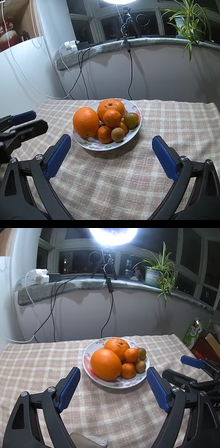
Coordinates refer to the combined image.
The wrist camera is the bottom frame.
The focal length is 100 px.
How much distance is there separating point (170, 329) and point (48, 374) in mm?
748

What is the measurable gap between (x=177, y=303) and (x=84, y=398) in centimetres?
68.8

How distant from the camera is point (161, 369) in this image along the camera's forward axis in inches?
10.95

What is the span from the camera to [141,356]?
26.9 centimetres

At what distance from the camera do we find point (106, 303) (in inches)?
18.39

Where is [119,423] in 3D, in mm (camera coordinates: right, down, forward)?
(16, 171, 157)

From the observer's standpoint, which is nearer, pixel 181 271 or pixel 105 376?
pixel 105 376

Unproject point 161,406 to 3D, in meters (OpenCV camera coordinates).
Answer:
(0.042, 0.056, 0.064)

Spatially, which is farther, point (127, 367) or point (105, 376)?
point (127, 367)

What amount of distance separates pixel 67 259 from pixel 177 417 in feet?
4.374

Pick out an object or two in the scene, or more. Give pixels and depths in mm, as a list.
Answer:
- checked cloth (31,363): 249 mm
- floral plate (137,378): 227 mm

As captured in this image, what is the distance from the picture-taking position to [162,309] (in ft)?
1.791

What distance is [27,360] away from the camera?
255 mm

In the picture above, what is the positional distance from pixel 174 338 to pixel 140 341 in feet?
0.641

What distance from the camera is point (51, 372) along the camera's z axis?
24.4cm

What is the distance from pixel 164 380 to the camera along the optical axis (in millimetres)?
82

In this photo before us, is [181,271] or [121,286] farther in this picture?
[181,271]

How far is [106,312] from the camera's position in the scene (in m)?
0.495
